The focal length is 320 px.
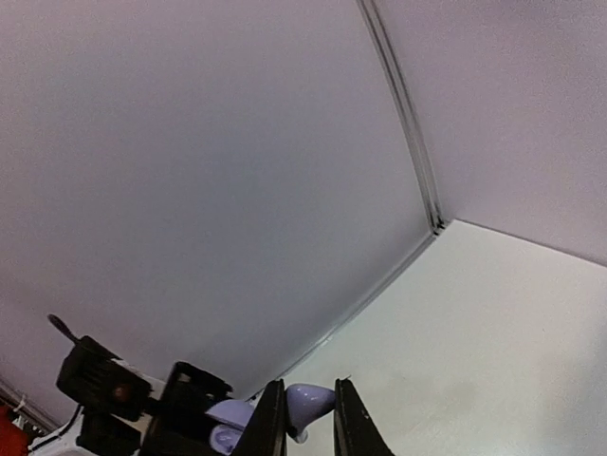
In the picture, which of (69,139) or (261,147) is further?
(261,147)

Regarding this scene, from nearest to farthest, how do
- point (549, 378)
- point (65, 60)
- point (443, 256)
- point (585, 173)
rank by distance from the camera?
1. point (65, 60)
2. point (549, 378)
3. point (585, 173)
4. point (443, 256)

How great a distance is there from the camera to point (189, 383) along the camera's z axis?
0.756 ft

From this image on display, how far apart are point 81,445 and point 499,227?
881 mm

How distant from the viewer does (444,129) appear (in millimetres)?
655

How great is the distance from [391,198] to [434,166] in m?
0.142

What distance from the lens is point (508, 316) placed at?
503 mm

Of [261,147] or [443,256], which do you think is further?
[443,256]

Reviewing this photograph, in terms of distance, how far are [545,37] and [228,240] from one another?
0.644 metres

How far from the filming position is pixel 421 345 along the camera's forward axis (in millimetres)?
551

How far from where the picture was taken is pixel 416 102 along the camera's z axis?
0.668m

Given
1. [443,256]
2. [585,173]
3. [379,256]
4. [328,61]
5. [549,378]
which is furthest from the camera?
[379,256]

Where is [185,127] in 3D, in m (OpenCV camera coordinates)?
(-0.191, -0.158, 0.477)

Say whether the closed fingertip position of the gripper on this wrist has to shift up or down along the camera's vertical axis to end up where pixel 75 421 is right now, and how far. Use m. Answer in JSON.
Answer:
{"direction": "down", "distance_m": 0.197}

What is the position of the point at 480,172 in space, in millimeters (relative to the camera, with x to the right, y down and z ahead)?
(389, -121, 641)

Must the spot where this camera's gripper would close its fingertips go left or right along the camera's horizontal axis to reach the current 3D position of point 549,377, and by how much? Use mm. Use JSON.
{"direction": "right", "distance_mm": 388}

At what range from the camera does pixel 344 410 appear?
0.238ft

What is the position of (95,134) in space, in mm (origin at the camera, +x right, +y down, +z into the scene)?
(-316, -139, 404)

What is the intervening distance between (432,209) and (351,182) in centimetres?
29.3

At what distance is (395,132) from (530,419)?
636 millimetres

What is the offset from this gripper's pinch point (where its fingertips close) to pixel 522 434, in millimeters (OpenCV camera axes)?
(316, 250, 237)

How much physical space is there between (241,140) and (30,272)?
425 millimetres

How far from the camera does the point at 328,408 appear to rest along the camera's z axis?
0.090 meters

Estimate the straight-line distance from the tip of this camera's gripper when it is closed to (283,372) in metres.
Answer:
0.609

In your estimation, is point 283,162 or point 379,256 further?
point 379,256

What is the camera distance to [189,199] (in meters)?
0.510

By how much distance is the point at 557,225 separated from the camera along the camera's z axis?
532mm
